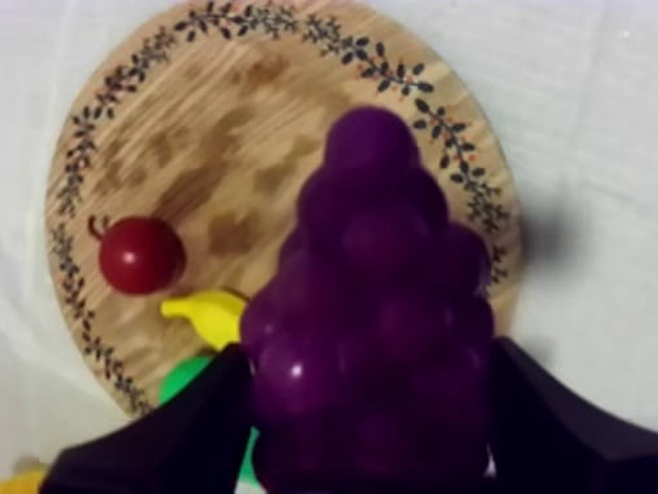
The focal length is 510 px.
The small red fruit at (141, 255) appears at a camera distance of 28.7 cm.
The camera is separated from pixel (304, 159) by 29.5 cm.
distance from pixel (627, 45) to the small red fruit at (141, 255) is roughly 30.9 cm
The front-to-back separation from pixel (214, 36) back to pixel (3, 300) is 9.6 cm.
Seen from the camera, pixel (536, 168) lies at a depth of 26.3 cm.
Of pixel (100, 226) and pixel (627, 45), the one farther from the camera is pixel (100, 226).
